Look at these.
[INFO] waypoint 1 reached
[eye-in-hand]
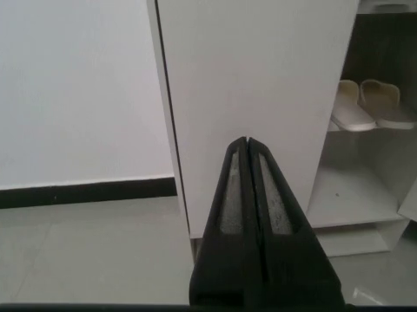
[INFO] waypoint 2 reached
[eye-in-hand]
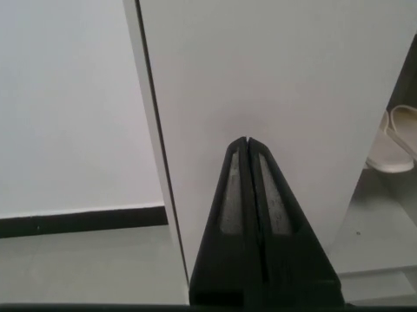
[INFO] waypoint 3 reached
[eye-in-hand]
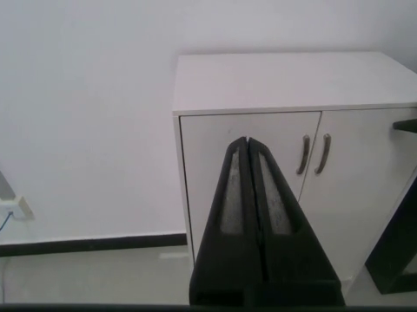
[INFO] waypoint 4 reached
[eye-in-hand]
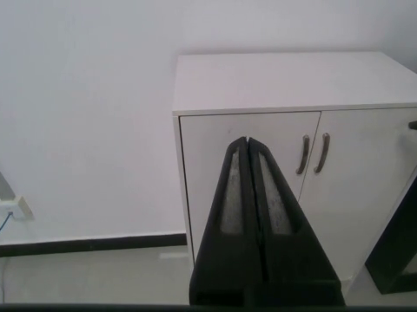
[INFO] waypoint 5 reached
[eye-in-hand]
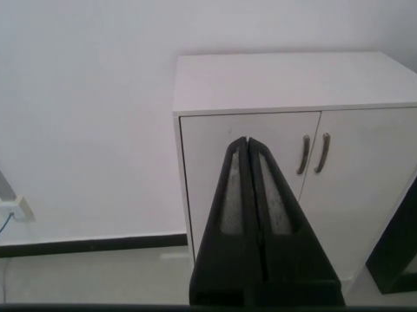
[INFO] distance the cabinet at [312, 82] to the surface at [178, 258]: 78.7 centimeters
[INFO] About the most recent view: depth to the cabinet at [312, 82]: 51.5 centimeters
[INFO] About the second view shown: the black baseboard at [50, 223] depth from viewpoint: 71.1 centimeters
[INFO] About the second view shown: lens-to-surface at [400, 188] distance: 59.2 centimeters
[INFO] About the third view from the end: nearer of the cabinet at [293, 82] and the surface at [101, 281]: The cabinet at [293, 82]
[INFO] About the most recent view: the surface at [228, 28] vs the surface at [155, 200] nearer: The surface at [228, 28]
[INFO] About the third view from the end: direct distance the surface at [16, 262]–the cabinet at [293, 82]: 112.0 centimeters
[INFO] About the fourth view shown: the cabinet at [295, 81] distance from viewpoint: 51.8 centimeters
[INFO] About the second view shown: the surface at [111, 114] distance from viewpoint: 55.6 centimeters
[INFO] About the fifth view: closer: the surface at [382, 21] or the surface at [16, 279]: The surface at [382, 21]
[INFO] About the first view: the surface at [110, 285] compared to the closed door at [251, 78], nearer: The closed door at [251, 78]
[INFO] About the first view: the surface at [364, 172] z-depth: 68.6 centimeters
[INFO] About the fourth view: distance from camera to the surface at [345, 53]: 64.7 centimeters
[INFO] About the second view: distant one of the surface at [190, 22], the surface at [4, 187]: The surface at [4, 187]
